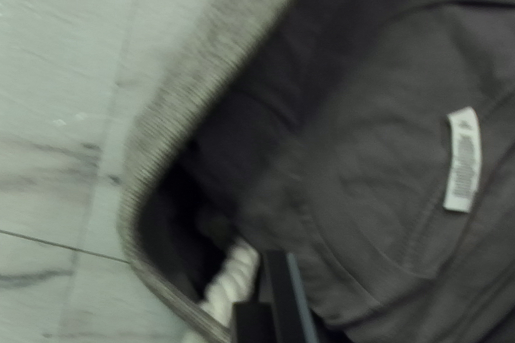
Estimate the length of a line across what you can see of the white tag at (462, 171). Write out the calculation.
True span ≈ 5.6 cm
Edge pixels: (460, 211), (466, 107)
Span in the image = √((466 - 460)² + (211 - 107)²) = 104 px
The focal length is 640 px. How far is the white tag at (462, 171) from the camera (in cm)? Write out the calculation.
Depth = focal length · true span / span in the image = 640 · 5.6 / 104 = 34.5 cm
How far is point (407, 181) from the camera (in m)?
0.318
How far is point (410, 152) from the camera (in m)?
0.321
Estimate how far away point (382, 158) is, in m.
0.317
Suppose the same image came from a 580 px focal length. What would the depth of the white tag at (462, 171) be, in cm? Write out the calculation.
Depth = focal length · true span / span in the image = 580 · 5.6 / 104 = 31.2 cm
